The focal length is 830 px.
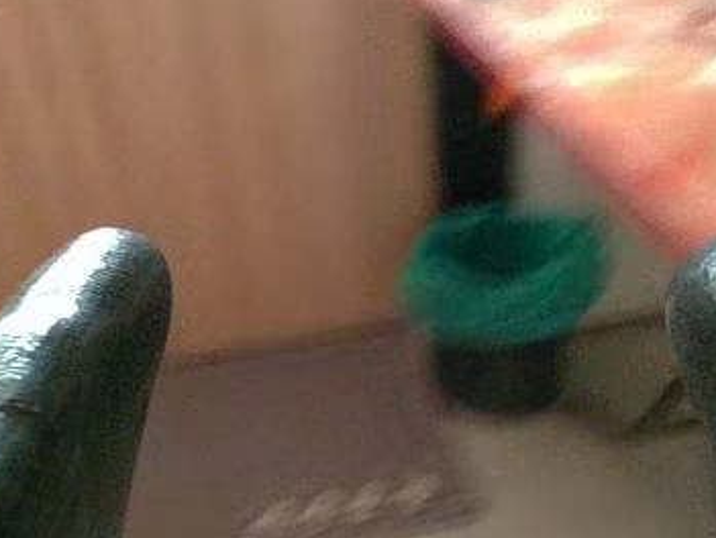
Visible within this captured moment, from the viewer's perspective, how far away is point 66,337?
76 millimetres

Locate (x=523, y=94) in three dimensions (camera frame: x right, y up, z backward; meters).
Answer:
(0.086, 0.091, -0.429)

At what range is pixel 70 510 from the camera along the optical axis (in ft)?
0.233

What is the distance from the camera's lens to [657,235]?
0.992ft

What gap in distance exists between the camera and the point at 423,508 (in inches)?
40.75

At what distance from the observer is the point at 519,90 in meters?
0.433

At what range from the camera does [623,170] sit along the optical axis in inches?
13.03

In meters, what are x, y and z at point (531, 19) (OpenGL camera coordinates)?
(0.107, 0.154, -0.505)

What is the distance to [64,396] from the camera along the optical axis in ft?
0.230

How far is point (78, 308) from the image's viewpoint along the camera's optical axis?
8.1cm

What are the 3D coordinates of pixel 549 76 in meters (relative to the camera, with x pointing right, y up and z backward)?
(0.098, 0.099, -0.419)

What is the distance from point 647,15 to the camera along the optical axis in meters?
0.479
